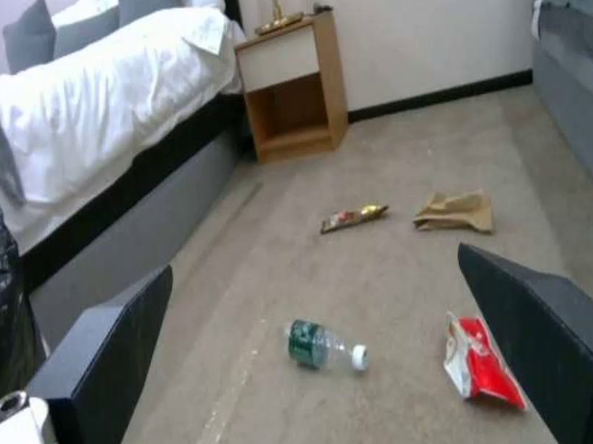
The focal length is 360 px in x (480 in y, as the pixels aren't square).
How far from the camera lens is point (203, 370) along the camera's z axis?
30.21 inches

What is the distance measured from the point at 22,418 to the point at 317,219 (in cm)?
110.1

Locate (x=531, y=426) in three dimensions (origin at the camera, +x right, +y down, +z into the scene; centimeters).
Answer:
(32.3, 21.1, 50.1)

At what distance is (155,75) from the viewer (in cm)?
118.8

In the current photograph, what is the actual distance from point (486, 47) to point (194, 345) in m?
1.515

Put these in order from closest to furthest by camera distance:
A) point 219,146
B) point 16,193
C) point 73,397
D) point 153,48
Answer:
point 73,397
point 16,193
point 153,48
point 219,146

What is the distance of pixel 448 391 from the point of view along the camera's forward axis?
0.575 meters

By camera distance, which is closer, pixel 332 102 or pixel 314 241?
pixel 314 241

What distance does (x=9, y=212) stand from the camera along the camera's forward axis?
74.9 centimetres

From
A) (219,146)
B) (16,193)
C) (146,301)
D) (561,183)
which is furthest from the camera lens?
(219,146)

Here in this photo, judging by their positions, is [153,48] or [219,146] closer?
[153,48]

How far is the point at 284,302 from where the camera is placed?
871 millimetres

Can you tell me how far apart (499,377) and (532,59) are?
1371 millimetres

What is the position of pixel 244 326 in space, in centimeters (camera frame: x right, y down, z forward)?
(-12.3, 18.3, 84.3)

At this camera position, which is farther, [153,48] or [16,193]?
[153,48]

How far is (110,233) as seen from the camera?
103.0 cm

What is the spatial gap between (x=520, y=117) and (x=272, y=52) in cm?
97.7

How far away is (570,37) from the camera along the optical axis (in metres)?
0.896

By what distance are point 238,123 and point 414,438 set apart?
148.4 cm

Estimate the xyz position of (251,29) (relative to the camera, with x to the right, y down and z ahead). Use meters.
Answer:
(-0.238, -0.753, 1.872)

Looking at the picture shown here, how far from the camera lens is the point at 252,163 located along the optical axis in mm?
1805

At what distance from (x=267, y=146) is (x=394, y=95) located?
64.5 cm

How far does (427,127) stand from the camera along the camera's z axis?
4.985 feet
